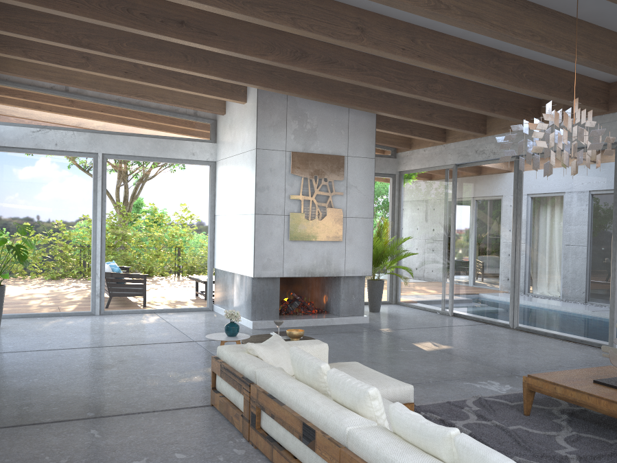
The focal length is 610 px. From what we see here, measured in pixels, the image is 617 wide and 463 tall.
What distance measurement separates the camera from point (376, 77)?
7.82 meters

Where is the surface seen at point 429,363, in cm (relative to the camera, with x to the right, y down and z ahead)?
(139, 152, 694)

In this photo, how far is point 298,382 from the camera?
12.7 ft

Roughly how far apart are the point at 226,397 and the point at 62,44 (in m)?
4.93

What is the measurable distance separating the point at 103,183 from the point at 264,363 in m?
6.73

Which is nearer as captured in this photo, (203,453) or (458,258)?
(203,453)

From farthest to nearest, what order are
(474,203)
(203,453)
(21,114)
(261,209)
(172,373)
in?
(474,203) > (21,114) > (261,209) > (172,373) > (203,453)

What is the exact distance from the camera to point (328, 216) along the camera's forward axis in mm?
9515

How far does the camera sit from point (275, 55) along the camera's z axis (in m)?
7.24

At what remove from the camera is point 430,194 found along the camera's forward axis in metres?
11.6

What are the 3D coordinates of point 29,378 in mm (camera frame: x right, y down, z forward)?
(-2706, 1424, 5921)

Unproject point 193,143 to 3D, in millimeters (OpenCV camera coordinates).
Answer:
(-2026, -1537, 10759)

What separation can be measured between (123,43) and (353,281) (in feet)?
16.2

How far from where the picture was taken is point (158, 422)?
15.3 ft

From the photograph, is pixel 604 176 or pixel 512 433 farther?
pixel 604 176

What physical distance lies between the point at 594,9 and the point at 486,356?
4009mm

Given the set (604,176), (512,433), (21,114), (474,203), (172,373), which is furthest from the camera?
(474,203)

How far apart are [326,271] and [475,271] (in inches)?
109

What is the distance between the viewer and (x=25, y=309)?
383 inches

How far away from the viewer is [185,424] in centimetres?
464

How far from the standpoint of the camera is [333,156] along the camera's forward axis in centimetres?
954

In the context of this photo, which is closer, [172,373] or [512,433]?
[512,433]

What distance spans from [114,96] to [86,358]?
5.07 m
